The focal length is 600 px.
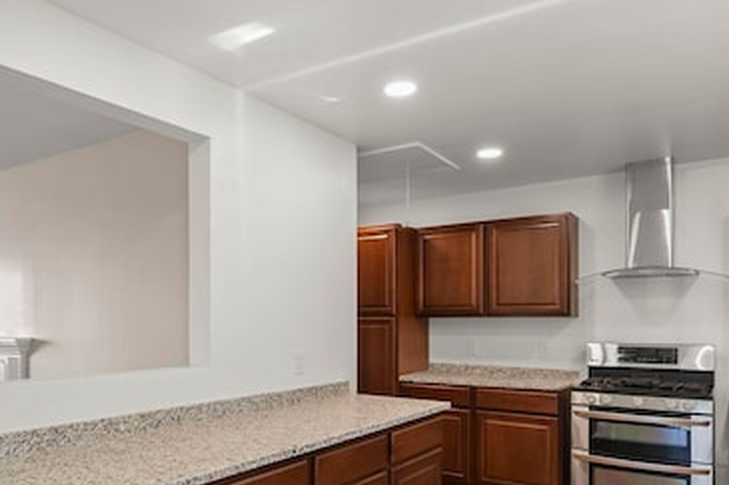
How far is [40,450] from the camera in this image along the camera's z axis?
1863 millimetres

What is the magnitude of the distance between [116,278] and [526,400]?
2.93 m

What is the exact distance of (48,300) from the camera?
4.05 meters

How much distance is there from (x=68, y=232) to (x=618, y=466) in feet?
13.0

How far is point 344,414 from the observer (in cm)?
275

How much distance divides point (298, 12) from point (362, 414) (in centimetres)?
173

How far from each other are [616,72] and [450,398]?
2.57 meters

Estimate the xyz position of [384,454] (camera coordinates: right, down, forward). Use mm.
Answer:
(85, 945, 2598)

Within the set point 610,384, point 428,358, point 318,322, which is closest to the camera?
point 318,322

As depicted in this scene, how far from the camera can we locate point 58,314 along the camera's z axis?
397 centimetres

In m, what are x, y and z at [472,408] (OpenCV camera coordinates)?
(0.79, 1.25, 4.48)

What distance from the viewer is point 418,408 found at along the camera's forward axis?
3.02 metres

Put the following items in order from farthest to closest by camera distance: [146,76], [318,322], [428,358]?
1. [428,358]
2. [318,322]
3. [146,76]

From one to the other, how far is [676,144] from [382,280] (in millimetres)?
2088

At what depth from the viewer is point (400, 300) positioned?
4780 mm

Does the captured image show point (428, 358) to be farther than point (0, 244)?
Yes

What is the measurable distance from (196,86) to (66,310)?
213 centimetres

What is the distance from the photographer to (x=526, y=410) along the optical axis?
431cm

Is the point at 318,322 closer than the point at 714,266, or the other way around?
the point at 318,322

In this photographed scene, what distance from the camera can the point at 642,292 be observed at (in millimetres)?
4704

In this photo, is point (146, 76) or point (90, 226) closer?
point (146, 76)

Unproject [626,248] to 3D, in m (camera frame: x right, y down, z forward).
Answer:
(1.87, 0.07, 4.66)

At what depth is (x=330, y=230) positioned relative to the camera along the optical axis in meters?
3.54
